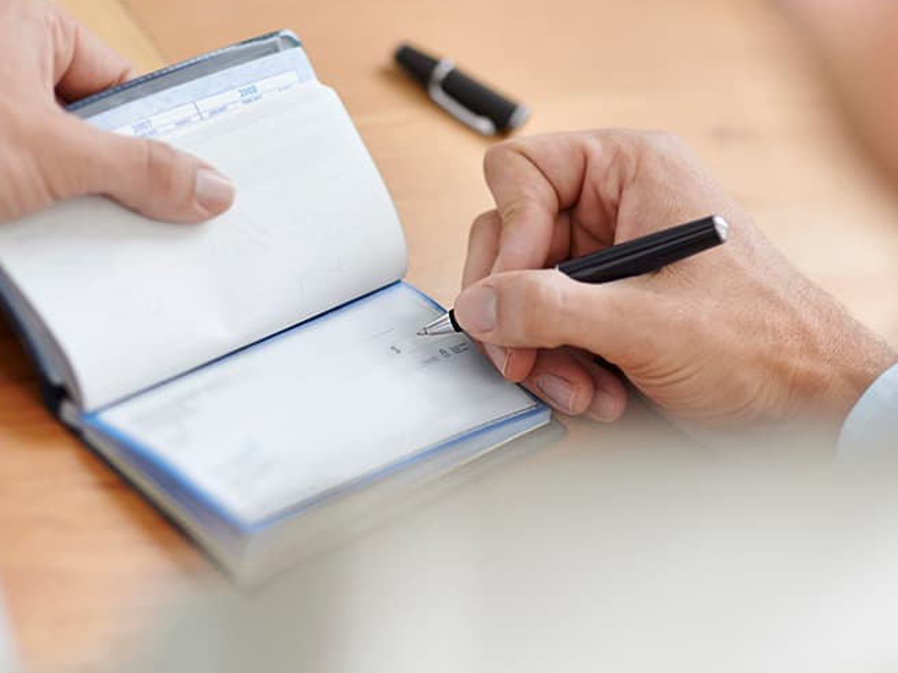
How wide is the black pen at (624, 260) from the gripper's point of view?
~1.2 cm

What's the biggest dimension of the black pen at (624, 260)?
~12.7 cm

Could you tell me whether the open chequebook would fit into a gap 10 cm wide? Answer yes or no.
no

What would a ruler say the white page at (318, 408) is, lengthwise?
~14.5 cm

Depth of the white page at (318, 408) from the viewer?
~76.1 cm

